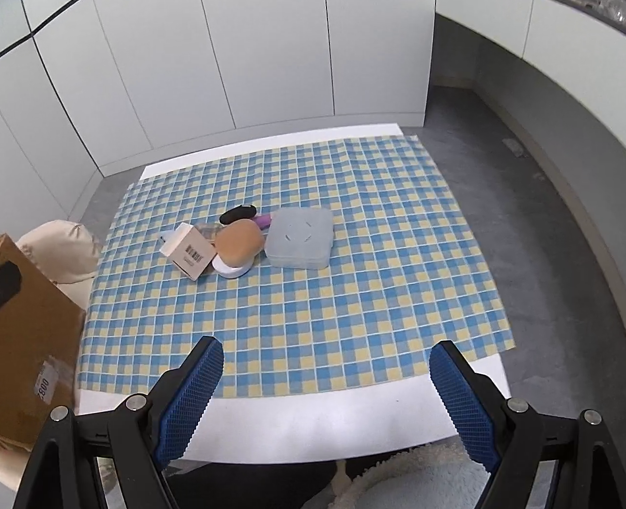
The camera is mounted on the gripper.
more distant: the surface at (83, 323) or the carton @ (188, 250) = the surface at (83, 323)
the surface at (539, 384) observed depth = 61 cm
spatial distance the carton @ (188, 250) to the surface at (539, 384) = 92 cm
